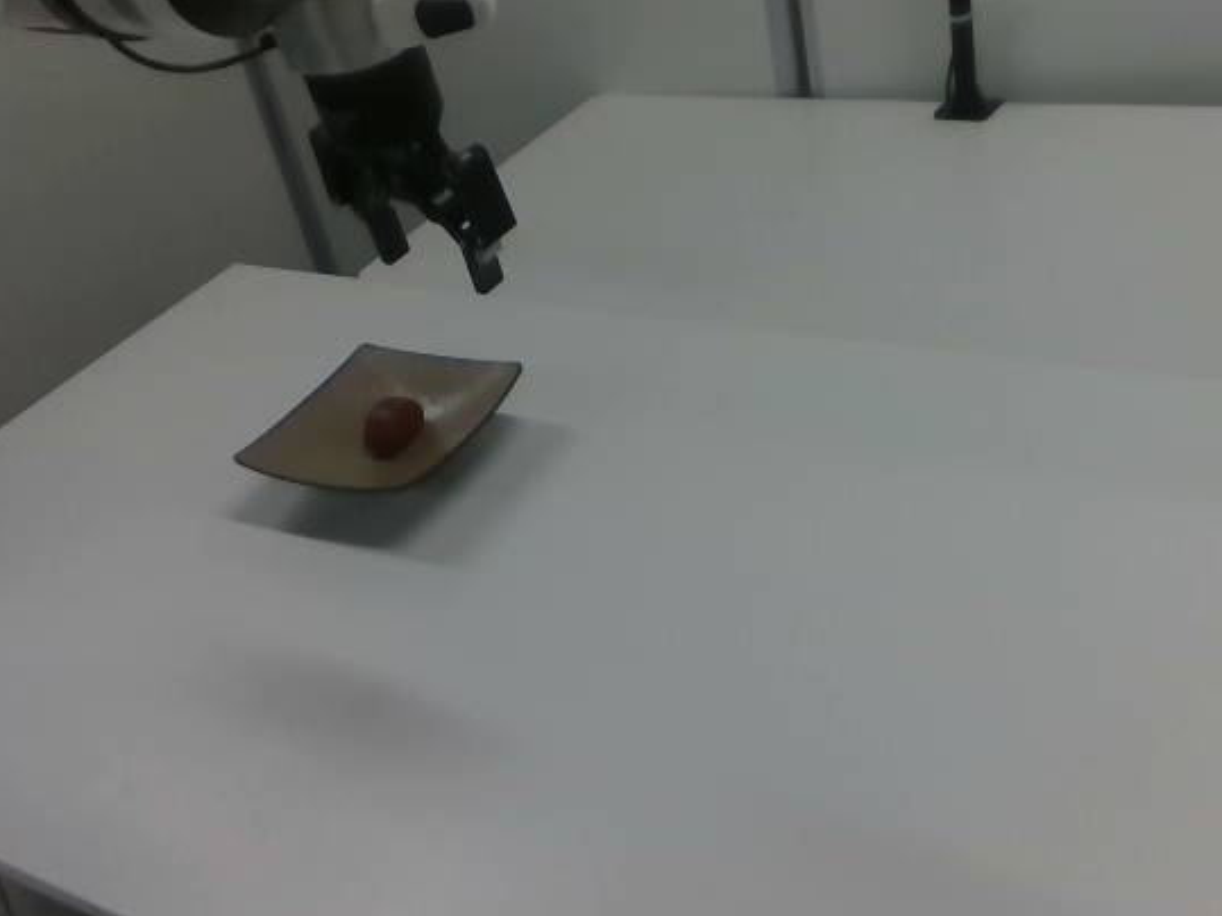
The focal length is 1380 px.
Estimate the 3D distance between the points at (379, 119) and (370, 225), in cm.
12.5
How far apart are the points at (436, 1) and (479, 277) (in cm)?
18.4
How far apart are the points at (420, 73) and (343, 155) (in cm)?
10.9
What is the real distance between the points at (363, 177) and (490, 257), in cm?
9.5
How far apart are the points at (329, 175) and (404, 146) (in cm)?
9.9
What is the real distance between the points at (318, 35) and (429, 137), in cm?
9.4
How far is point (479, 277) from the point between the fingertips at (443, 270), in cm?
5.2
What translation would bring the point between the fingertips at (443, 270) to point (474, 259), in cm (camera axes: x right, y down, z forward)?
2.9, -0.3, -4.8
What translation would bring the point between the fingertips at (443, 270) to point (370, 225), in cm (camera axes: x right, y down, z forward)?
-4.9, -3.1, -0.2
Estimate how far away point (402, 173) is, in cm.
86.0
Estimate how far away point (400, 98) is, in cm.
82.1
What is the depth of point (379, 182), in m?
0.89
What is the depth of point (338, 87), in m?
0.81
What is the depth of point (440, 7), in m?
0.79
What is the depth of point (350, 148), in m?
0.84
